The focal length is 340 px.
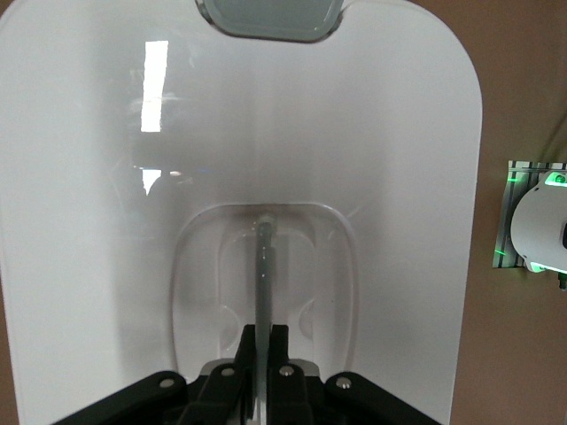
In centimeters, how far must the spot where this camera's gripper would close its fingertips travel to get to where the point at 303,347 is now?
3.6

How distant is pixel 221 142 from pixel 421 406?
19.8 cm

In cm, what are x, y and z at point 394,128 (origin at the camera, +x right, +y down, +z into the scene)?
(5.7, -4.6, 18.1)

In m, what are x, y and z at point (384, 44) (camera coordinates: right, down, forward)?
(0.050, -0.087, 0.172)

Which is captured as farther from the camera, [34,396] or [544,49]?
[544,49]

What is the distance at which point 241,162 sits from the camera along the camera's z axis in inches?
6.96

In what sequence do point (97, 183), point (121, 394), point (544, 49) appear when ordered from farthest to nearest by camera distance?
point (544, 49) → point (97, 183) → point (121, 394)

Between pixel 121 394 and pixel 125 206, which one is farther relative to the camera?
pixel 125 206

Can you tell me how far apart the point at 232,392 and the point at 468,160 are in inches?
6.44

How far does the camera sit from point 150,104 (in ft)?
0.541

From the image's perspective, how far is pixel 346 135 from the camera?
7.09 inches

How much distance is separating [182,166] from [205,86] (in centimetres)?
4.1

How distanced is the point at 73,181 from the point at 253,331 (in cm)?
11.1

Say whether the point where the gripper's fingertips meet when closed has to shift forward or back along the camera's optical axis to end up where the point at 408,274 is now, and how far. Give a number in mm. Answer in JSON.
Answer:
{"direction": "forward", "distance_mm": 31}

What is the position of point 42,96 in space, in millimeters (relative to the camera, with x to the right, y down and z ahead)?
(-109, -53, 152)

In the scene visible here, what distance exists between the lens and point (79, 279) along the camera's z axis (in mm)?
169

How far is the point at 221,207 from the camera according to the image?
0.180 metres

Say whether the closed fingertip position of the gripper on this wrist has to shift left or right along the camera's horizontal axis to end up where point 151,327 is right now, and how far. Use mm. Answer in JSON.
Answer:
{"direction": "left", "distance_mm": 61}

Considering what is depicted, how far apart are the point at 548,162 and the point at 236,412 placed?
0.681 m

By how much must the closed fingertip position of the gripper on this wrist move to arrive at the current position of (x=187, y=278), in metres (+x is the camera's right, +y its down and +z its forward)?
(-0.042, -0.029, 0.018)

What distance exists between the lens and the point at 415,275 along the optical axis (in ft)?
0.643

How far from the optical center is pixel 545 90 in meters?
0.549

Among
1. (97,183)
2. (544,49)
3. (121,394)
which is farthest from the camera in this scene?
(544,49)

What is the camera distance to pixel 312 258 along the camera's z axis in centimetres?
18.9

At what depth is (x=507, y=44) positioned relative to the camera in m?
0.512

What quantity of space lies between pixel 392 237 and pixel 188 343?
12.6cm

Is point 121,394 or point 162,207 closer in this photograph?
point 121,394
